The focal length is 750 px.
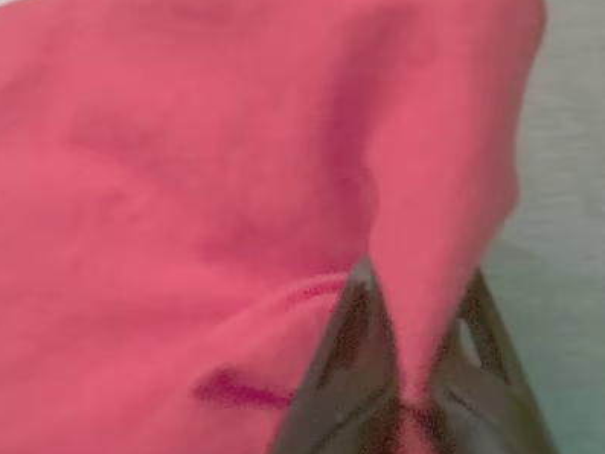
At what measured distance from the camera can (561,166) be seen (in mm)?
184

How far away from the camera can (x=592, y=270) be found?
0.167m

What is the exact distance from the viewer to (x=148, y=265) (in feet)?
0.411

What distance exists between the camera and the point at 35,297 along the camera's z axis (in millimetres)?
129

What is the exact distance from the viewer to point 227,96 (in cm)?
12.2

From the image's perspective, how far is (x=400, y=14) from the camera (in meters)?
0.102

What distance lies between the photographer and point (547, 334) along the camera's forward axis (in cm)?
16.2

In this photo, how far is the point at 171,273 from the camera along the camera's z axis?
0.124 m

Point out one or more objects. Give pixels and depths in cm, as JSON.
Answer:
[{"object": "garment", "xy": [70, 215], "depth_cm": 13.3}]
